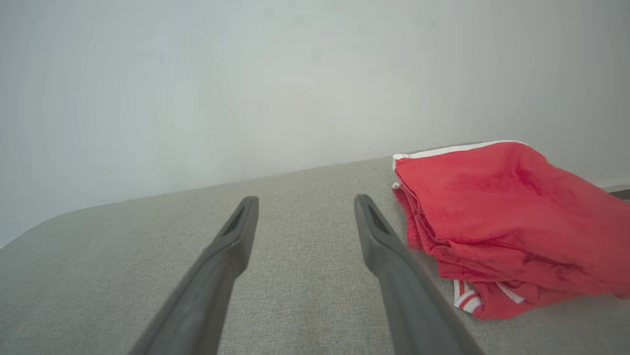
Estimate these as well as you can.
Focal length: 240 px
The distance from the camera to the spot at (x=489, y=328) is 17.5 cm.
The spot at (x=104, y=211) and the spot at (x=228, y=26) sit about 44.8 cm from each other.
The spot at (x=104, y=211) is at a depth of 47.1 cm.
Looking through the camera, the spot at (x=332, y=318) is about 20.3 cm away.
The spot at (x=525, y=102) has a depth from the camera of 53.5 cm.
